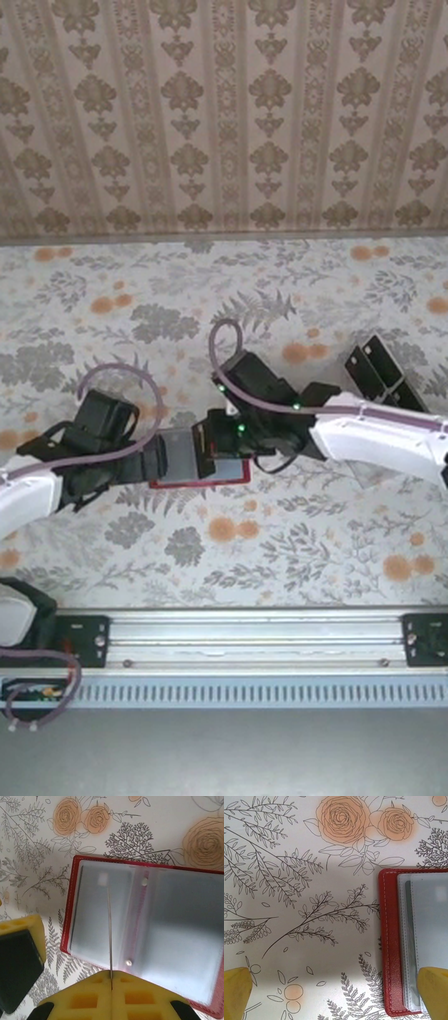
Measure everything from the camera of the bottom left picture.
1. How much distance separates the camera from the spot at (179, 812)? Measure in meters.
0.15 m
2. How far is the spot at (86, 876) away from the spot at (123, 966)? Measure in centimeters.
9 cm
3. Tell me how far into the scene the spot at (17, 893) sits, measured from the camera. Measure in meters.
0.25 m
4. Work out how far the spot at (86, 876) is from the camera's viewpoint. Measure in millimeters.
191 mm
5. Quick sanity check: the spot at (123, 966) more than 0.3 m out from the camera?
No
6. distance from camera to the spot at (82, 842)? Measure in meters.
0.19 m
